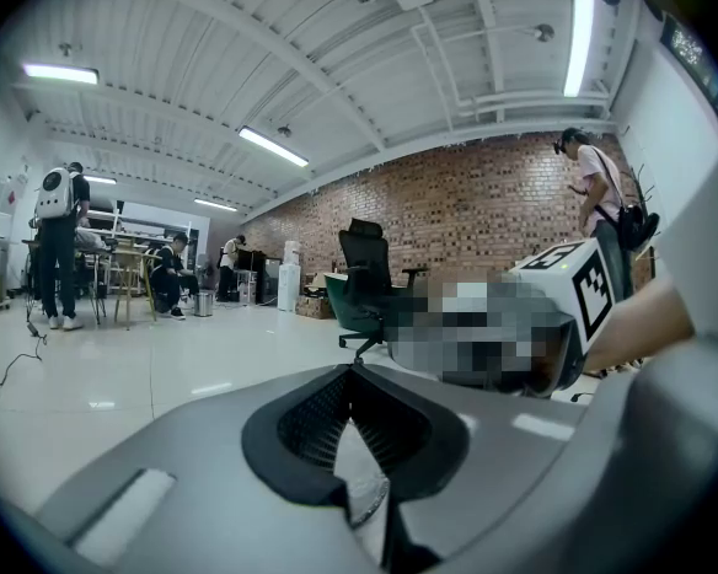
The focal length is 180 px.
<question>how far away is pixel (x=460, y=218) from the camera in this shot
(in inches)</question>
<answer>78.0 in</answer>
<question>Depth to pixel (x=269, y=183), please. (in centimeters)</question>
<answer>383.8 cm</answer>
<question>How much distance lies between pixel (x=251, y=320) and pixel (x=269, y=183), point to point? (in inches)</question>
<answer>136.2 in</answer>
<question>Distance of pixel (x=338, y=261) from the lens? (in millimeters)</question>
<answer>2963 mm</answer>
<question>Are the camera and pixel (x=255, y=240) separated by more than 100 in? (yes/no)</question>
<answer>Yes</answer>
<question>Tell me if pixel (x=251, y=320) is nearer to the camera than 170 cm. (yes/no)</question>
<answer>No</answer>
